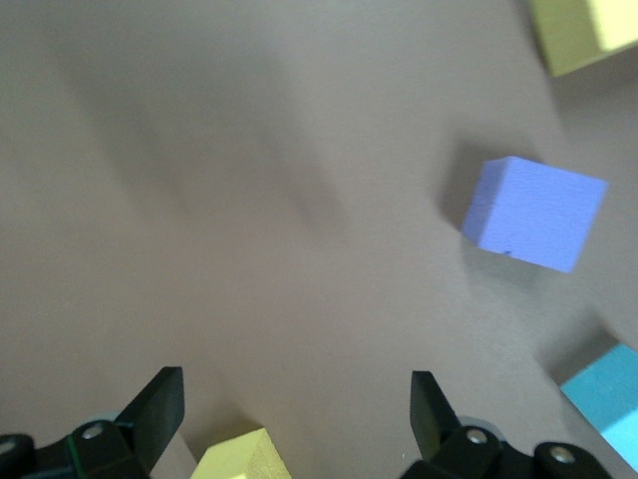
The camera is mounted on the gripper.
Measuring each object's horizontal distance from the right edge of the image, which is farther, the light blue block at x=532, y=212 or the yellow block at x=249, y=456?
the yellow block
If the photo is rotated 90 degrees clockwise, which ends up farther right: the matte yellow foam cube at x=581, y=32 or the yellow block at x=249, y=456?
the matte yellow foam cube
Pulling a blind down over this picture from the top, which disappears first: the yellow block at x=249, y=456 or the light blue block at x=532, y=212?
the light blue block
Measuring each object's horizontal distance from the right edge of the image, which is closer, the light blue block at x=532, y=212 or the yellow block at x=249, y=456?
the light blue block
If a horizontal line sweeps down the photo from its top edge, which would it touch first, the light blue block at x=532, y=212 or the matte yellow foam cube at x=581, y=32?
the matte yellow foam cube
